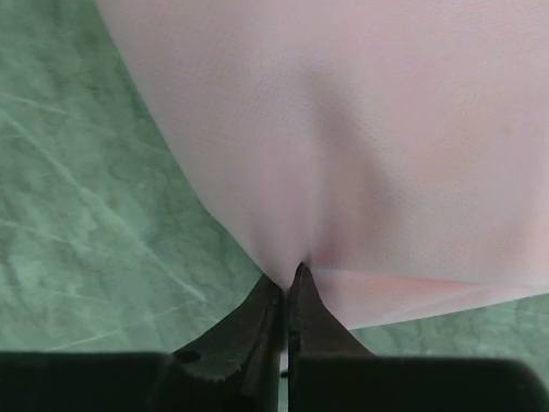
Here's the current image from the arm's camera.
Query: Is it pixel 351,289 or pixel 90,124 that's farther from the camera? Return JSON.
Result: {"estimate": "pixel 351,289"}
Query: Distance of the pink cloth at 404,105 from the lens? Use cm. Return JSON.
Result: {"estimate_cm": 12.6}
Query: Find the distance between pixel 279,245 and the camera. Use cm. Return JSON.
Result: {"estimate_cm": 14.4}
Query: Can you tell how far pixel 16,22 is from the camera? Use cm. Return JSON.
Result: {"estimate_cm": 11.6}
Query: distance from camera to pixel 481,287? Use cm. Return JSON.
Result: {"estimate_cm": 15.1}
Query: Pixel 121,206 — depth? Use cm. Return JSON.
Result: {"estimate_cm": 13.9}
Query: Range to pixel 128,151? Use cm. Return JSON.
Result: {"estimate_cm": 13.2}
